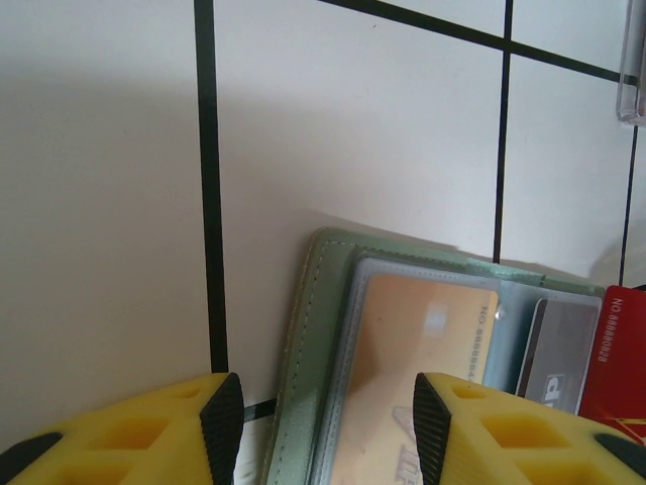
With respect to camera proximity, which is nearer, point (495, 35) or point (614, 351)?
point (495, 35)

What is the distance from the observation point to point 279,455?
100 mm

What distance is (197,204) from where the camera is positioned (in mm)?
84

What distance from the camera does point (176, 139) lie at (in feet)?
0.264

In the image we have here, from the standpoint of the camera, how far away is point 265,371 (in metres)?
0.097

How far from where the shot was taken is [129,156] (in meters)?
0.077

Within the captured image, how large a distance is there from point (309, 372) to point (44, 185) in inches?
2.77

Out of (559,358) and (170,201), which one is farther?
(559,358)

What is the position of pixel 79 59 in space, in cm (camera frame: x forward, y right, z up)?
(7.1, -4.3, 3.3)

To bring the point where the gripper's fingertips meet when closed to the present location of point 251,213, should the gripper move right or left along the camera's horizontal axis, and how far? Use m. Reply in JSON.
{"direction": "left", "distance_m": 0.017}

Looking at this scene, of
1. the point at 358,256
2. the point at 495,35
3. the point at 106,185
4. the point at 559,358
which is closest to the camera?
the point at 106,185

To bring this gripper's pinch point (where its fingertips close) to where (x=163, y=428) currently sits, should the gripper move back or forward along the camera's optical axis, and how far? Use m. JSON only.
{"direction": "back", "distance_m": 0.023}

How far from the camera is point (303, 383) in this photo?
0.101m

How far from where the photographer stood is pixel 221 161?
0.086 meters

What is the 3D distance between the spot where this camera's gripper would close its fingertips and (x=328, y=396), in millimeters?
9

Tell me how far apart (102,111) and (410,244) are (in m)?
0.084

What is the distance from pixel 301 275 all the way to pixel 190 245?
0.028m

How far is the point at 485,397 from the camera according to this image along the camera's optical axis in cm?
7.6

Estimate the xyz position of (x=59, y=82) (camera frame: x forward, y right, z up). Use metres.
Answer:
(0.069, -0.046, 0.028)

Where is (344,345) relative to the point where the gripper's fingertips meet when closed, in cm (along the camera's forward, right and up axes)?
(0.8, 0.5, 0.9)

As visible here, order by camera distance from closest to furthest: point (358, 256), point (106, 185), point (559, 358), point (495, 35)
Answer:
point (106, 185) < point (358, 256) < point (495, 35) < point (559, 358)

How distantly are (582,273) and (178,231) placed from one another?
17.2cm

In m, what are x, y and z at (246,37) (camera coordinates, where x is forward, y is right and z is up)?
(0.086, -0.016, 0.045)

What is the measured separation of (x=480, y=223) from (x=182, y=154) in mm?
98

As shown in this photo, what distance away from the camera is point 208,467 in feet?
0.241

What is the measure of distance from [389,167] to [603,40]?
12.4 centimetres

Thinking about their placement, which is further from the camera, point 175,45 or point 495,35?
point 495,35
